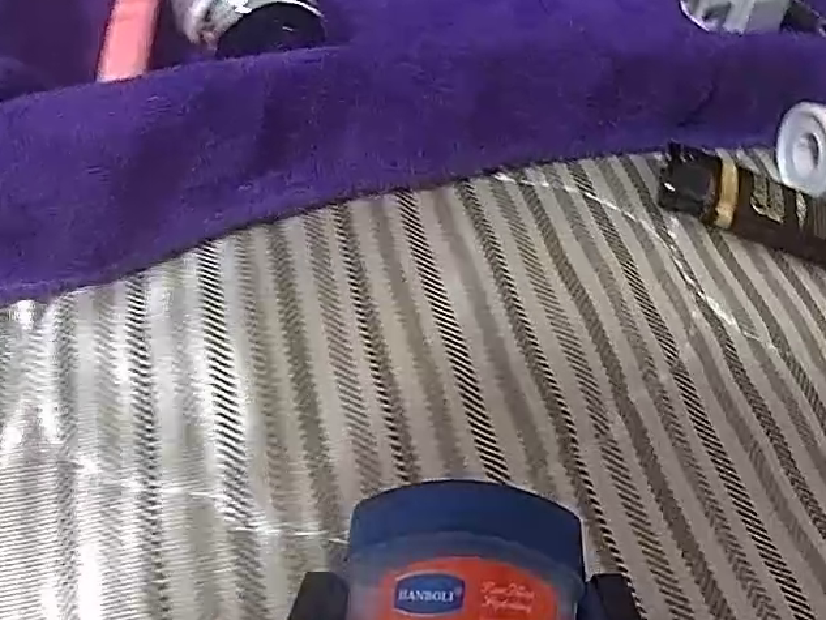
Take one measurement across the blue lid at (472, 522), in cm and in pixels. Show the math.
Real size ≈ 3.4 cm
Edge pixels: (354, 510), (581, 534)
Size in pixels = √((581 - 354)² + (534 - 510)²) = 228 px
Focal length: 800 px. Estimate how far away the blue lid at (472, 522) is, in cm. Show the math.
Depth = focal length · real size / size in pixels = 800 · 3.4 / 228 = 11.9 cm
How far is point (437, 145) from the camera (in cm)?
17.9
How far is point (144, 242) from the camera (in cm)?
15.8
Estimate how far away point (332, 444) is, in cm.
14.7
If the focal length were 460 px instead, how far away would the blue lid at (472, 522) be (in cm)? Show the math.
Depth = focal length · real size / size in pixels = 460 · 3.4 / 228 = 6.9 cm
